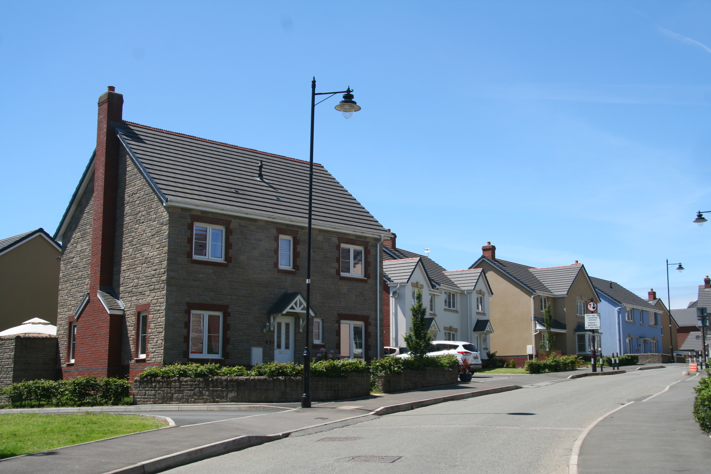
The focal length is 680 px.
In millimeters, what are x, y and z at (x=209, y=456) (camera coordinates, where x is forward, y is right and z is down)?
(12406, -2663, 3983)

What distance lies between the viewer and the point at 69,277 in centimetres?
3031

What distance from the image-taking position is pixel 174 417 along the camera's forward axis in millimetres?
17344

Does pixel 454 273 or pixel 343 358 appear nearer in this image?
pixel 343 358

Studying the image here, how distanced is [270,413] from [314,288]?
1070 centimetres

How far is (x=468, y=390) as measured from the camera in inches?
994

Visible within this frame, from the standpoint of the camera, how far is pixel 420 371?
26.6 meters

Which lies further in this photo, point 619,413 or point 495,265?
point 495,265

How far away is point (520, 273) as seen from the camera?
192 feet

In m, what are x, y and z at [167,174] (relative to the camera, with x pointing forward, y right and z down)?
(26.66, -7.33, -2.42)

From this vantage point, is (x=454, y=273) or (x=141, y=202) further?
(x=454, y=273)

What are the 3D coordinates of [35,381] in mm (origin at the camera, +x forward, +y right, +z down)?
(24609, -11547, 5216)

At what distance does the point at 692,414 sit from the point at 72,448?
42.4ft

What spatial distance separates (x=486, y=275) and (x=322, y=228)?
30.4m

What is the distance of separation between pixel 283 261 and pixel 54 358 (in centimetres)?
1085

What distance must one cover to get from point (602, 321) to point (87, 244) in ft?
175

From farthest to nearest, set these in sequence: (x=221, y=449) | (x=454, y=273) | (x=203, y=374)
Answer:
(x=454, y=273) > (x=203, y=374) > (x=221, y=449)

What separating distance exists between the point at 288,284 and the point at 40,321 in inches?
469

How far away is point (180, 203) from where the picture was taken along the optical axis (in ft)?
82.5

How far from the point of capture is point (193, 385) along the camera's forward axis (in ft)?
69.9

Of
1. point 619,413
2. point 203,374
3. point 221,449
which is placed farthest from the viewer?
point 203,374

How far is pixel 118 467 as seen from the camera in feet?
34.5

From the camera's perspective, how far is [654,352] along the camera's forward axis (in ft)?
249
